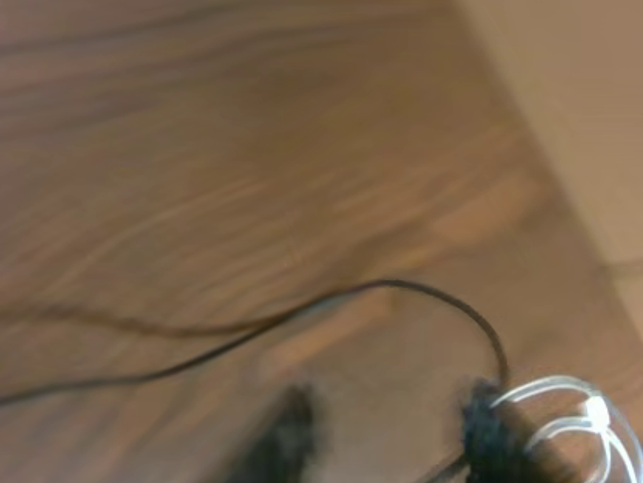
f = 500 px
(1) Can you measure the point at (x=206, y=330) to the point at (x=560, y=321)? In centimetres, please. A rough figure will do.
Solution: 26
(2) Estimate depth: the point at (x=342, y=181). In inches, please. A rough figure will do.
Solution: 14
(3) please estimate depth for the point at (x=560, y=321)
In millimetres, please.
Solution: 368
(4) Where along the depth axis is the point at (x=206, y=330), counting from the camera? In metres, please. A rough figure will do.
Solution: 0.32
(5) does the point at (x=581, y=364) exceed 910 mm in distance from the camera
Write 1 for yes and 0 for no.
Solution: 0
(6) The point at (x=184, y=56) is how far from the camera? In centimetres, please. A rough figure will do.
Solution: 35
